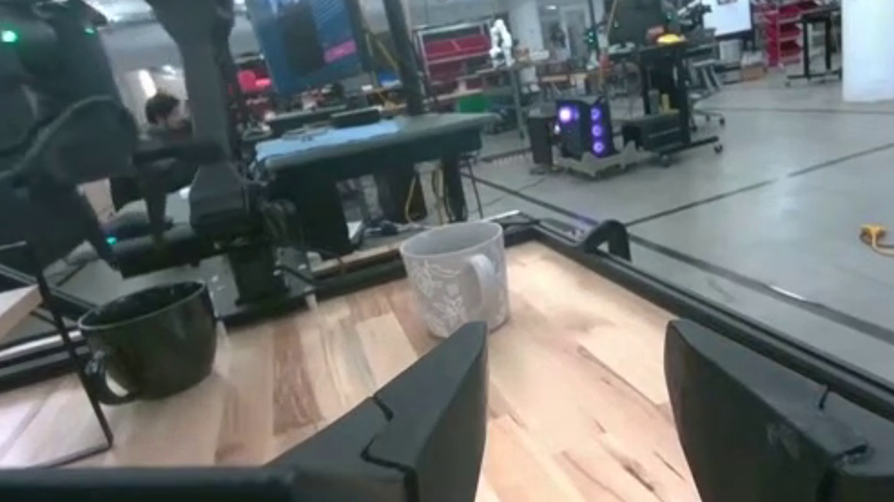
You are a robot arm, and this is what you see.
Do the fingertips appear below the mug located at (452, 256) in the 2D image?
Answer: Yes.
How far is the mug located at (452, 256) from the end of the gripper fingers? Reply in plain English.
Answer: approx 43.5 centimetres
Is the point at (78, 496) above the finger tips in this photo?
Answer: No.
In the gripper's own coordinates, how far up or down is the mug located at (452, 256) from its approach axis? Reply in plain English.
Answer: It's 14.7 centimetres down in the gripper's frame.
